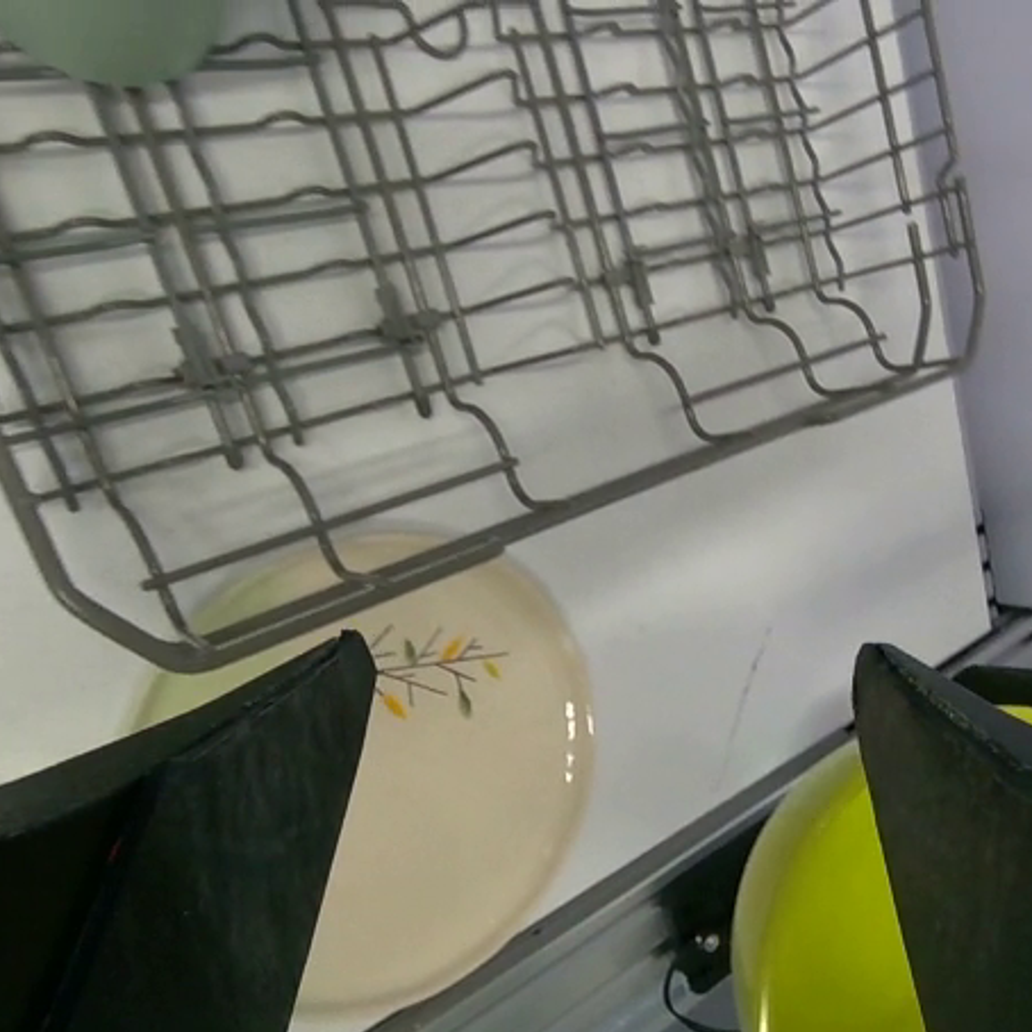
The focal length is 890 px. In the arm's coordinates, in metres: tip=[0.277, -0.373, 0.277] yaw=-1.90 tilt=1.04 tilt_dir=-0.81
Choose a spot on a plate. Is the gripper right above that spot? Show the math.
Plate: at (473, 778)
Spot straight below the gripper: (235, 584)
Offset right in the image ≈ 0.105 m
Offset up in the image ≈ -0.093 m
Image right, in the arm's axes = (cos(yaw), sin(yaw)) = (cos(-1.90), sin(-1.90)) = (-0.323, -0.946)
Image up, in the arm's axes = (-sin(yaw), cos(yaw)) = (0.946, -0.323)
Move = offset right · image right + offset up · image up = 0.105 · (-0.323, -0.946) + (-0.093) · (0.946, -0.323) = (-0.122, -0.069) m
Target = tip + move = (0.277, -0.373) + (-0.122, -0.069) = (0.155, -0.442) m
Length of the move = √((-0.122)² + (-0.069)²) = 0.140 m
Lined up (within 0.02 m)? 0.140 ≥ 0.02, so no
